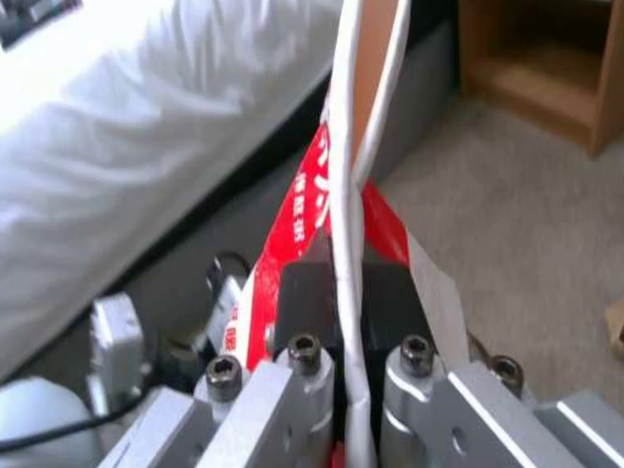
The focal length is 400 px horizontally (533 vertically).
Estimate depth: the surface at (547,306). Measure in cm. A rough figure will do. Its depth is about 76cm.
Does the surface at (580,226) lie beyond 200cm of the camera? No.
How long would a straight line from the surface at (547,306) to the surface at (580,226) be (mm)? Looks like 179mm.
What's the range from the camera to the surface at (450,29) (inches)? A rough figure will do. It's about 42in away.
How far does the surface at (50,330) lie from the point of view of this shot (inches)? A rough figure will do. The camera is 31in from the surface at (50,330).
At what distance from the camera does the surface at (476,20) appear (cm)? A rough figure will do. About 109cm from the camera.
